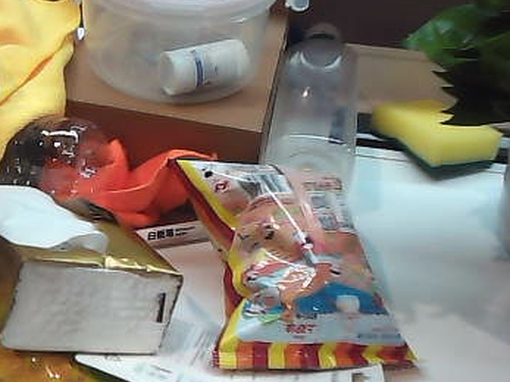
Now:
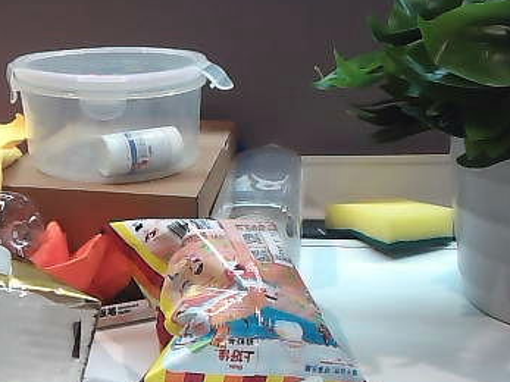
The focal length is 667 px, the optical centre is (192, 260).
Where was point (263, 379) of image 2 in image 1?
[320, 346]
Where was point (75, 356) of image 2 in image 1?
[159, 321]
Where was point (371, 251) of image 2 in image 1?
[414, 169]
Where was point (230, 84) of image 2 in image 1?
[306, 3]
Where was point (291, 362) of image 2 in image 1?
[346, 331]
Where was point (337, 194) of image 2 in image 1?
[384, 88]
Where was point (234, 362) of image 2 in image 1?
[298, 333]
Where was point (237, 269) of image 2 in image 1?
[307, 242]
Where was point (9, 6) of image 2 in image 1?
out of view
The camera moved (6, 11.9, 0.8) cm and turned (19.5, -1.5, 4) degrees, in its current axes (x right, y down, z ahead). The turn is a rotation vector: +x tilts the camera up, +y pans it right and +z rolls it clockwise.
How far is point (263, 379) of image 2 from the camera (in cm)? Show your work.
Same point in image 1: (320, 346)
Lens distortion: small
With the camera's turn undone = (320, 346) rotated by (-19.5, 1.5, -4) degrees = (368, 587)
Shift in y = 587 - 379 = 208 px
Pixels from centre = 587 - 260 = 327 px
Depth = (focal length * move down - pixels from centre * move ahead) / shift = (667 * 11.9 - 327 * 0.8) / 208 = (7937.3 - 261.6) / 208 = 7675.7 / 208 = 36.9 cm
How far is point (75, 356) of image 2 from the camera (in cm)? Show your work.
Same point in image 1: (159, 321)
Lens distortion: small
With the camera's turn undone = (159, 321) rotated by (-19.5, 1.5, -4) degrees = (188, 569)
Shift in y = 569 - 356 = 213 px
Pixels from centre = 569 - 260 = 309 px
Depth = (focal length * move down - pixels from centre * move ahead) / shift = (667 * 11.9 - 309 * 0.8) / 213 = (7937.3 - 247.2) / 213 = 7690.1 / 213 = 36.1 cm
